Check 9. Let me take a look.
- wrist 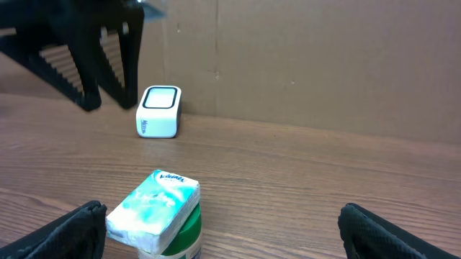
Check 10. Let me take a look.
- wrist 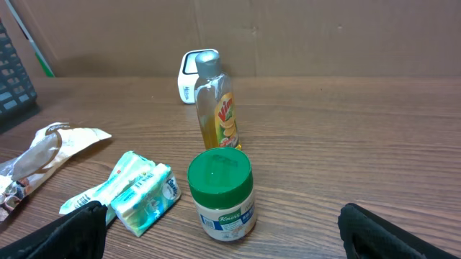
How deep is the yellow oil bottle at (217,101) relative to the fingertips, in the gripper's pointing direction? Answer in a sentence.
The yellow oil bottle at (217,101) is 216 mm ahead.
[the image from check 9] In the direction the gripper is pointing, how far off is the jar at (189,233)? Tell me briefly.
Approximately 75 mm.
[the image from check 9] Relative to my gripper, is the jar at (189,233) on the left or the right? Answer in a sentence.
The answer is left.
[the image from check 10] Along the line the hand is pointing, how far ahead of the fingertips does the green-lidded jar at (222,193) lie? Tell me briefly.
Around 94 mm to go.
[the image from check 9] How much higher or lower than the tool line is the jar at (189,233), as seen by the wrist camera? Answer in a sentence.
Go 98 mm down.
